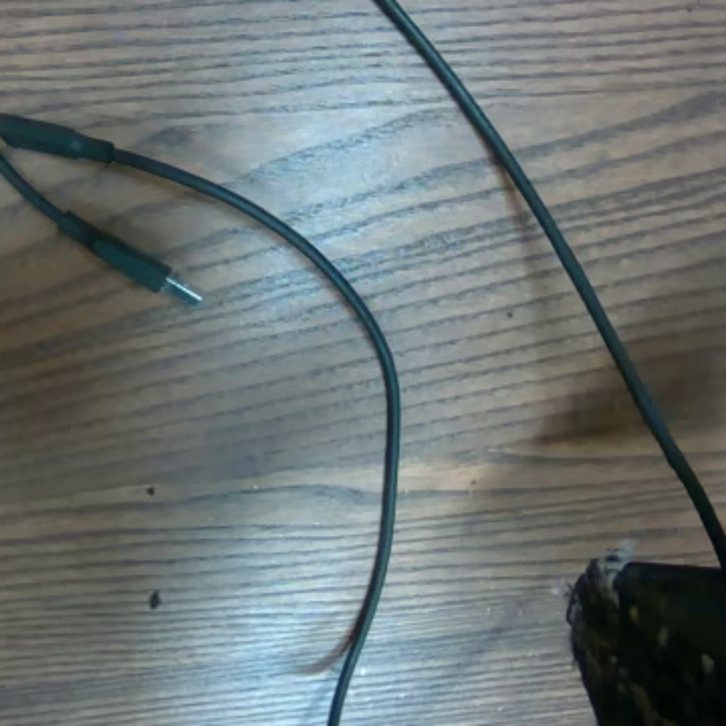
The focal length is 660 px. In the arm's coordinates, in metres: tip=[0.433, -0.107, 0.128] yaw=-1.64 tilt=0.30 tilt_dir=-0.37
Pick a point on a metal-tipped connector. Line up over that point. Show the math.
Metal-tipped connector: pixel (176, 289)
Spot straight below the gripper: (228, 397)
Gap right in the image ≈ -0.018 m
Gap up in the image ≈ 0.037 m
Image right, in the arm's axes = (cos(yaw), sin(yaw)) = (cos(-1.64), sin(-1.64)) = (-0.069, -0.998)
Image up, in the arm's axes = (-sin(yaw), cos(yaw)) = (0.998, -0.069)
Move = gap right * image right + gap up * image up = -0.018 * (-0.069, -0.998) + 0.037 * (0.998, -0.069) = (0.038, 0.015) m
Goal = tip + move = (0.433, -0.107) + (0.038, 0.015) = (0.471, -0.092) m
Distance to move = sqrt(0.038^2 + 0.015^2) = 0.041 m
Already lined up (within 0.02 m)? 0.041 >= 0.02, so no
